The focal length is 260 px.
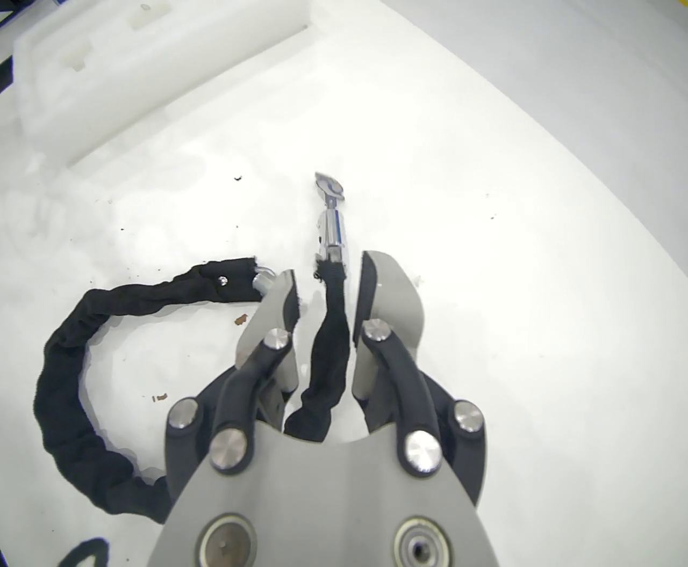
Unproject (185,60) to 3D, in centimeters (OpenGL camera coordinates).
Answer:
(-14.1, 20.6, -22.9)

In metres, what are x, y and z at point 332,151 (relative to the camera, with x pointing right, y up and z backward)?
(-0.002, 0.111, -0.224)

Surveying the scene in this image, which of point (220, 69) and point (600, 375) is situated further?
point (220, 69)

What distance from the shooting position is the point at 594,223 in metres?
0.191

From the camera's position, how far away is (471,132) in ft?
0.716

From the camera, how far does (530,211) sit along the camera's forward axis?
19.8 centimetres

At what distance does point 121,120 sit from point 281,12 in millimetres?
192

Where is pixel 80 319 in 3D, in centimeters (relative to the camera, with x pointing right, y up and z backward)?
(-19.4, -3.2, -18.8)

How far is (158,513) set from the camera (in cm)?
15.0

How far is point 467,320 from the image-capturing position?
0.184 metres

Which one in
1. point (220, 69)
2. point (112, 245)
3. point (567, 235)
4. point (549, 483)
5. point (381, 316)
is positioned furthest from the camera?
point (220, 69)

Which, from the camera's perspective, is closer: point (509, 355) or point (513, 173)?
point (509, 355)

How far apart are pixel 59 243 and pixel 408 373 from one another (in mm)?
319

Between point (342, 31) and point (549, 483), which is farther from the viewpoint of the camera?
point (342, 31)

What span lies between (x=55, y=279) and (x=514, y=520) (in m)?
0.404

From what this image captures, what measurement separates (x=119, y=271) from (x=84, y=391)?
9.8 centimetres

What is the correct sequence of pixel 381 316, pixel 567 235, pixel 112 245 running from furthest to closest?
pixel 112 245
pixel 567 235
pixel 381 316

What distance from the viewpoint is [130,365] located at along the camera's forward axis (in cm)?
19.3

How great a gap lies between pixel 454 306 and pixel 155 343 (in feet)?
0.751

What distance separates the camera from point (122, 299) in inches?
7.42

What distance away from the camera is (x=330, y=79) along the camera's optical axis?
0.243 meters

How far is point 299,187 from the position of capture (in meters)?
0.218
